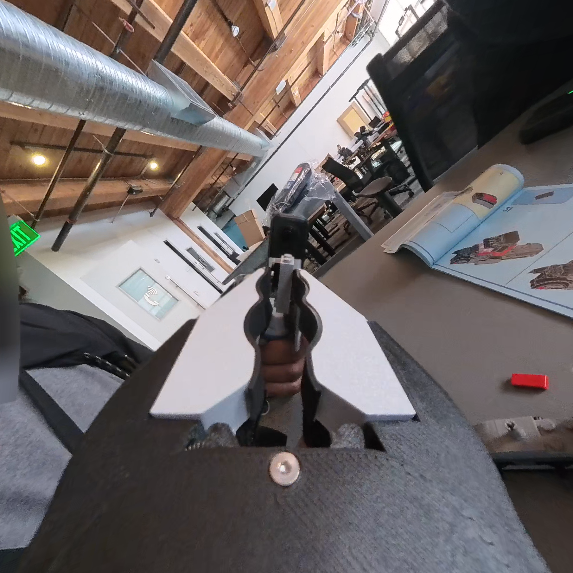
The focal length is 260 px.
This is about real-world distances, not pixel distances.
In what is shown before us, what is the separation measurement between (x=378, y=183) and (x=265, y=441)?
0.998 meters

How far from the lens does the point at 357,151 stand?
361.7cm

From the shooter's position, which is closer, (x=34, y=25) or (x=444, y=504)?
(x=444, y=504)

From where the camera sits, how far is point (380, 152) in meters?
3.681

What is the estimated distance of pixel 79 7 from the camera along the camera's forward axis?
2.296m

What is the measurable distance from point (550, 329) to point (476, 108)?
545 millimetres

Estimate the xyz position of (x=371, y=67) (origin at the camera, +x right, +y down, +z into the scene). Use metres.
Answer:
(0.235, -0.601, 0.726)

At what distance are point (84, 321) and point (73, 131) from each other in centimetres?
418.0

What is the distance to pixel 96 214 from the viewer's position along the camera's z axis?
4628 millimetres

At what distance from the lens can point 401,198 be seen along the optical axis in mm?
3370

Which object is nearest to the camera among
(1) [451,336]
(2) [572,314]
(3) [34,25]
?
(2) [572,314]

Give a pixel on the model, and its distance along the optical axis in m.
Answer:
(521, 430), 0.124 m

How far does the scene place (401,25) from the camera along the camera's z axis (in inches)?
188.16

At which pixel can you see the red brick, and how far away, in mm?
[529, 381], 151 mm

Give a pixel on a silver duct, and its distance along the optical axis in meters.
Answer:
(113, 98), 2.015 meters

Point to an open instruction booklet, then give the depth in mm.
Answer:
(495, 239), 264 mm

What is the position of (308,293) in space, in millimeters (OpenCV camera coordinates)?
(9, 3, 112)

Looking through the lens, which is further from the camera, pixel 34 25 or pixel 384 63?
pixel 34 25

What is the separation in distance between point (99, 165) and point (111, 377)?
3.830m

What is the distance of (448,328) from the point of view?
0.228 meters

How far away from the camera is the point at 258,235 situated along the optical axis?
2.710 meters
